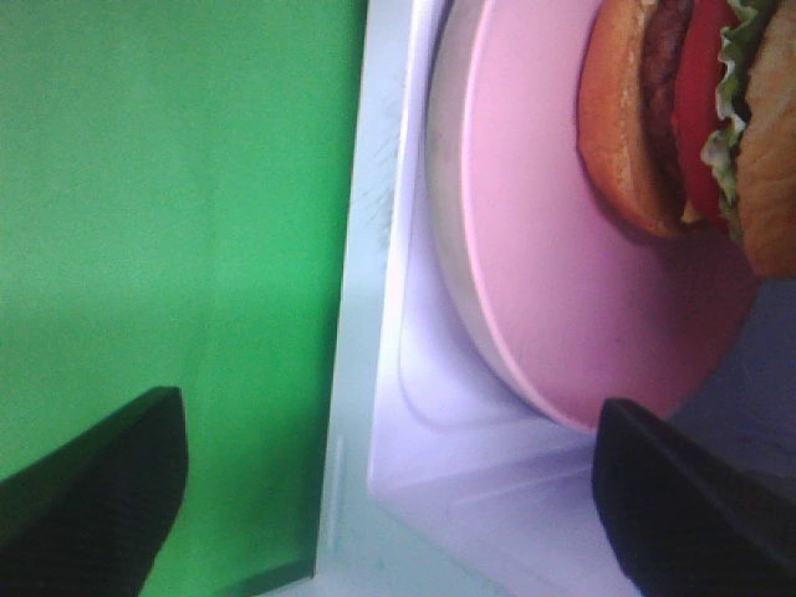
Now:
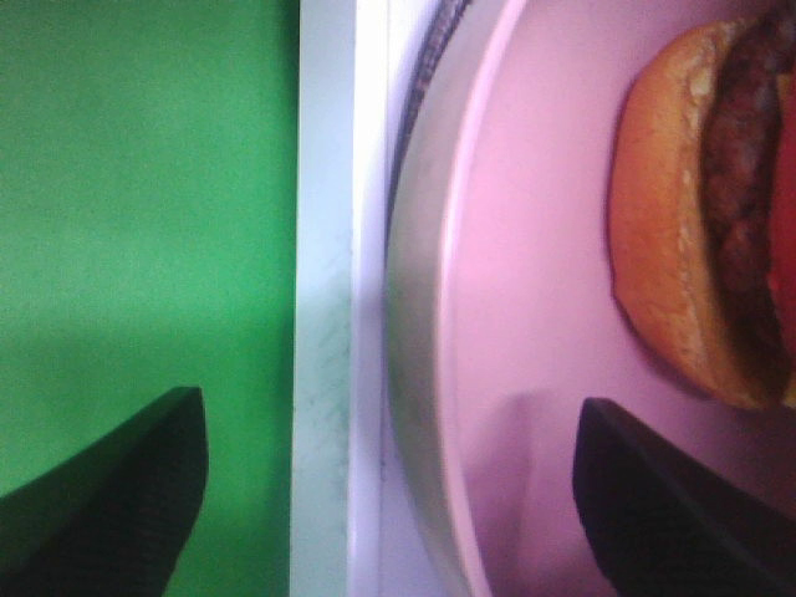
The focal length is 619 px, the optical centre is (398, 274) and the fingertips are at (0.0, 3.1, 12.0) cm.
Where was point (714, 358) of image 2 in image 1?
[638, 186]
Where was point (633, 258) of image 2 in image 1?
[592, 116]
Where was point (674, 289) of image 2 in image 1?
[616, 134]
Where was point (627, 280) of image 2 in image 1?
[586, 133]
